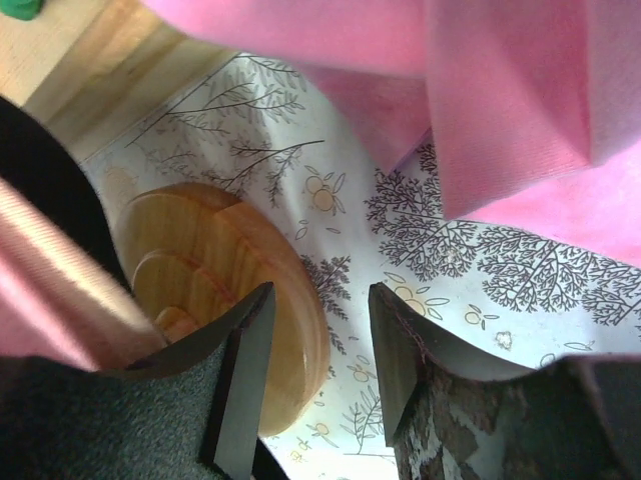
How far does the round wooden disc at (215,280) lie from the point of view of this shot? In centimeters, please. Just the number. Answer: 19.0
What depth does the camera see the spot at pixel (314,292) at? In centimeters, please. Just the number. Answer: 18.8
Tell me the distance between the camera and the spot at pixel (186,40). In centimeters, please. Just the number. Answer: 13.4
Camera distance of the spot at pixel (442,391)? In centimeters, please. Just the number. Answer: 6.1
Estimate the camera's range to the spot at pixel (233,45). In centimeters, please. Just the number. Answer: 10.7
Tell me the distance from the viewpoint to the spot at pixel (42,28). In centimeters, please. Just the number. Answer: 22.2
